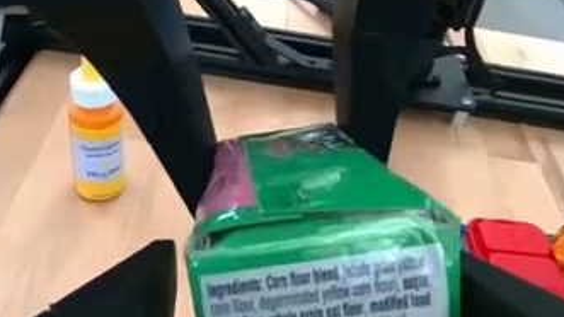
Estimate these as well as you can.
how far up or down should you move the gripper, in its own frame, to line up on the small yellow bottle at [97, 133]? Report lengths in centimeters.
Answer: Move the gripper 4.5 centimeters down.
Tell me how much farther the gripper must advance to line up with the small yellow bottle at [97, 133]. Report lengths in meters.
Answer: That'd be 0.244 meters.
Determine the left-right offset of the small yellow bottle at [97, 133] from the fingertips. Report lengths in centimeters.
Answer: Just about 11.0 centimeters left.
